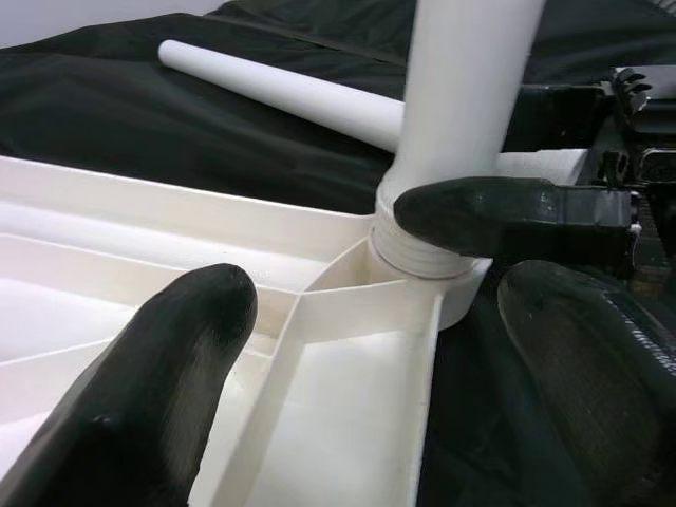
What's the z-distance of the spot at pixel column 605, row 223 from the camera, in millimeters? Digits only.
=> 118
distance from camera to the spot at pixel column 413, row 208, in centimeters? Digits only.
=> 15.0
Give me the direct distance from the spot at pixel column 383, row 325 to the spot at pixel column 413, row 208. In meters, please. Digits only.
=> 0.065
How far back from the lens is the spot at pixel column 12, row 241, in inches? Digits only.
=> 8.5
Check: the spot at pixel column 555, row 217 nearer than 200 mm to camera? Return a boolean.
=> True
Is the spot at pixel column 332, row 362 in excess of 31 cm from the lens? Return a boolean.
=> False
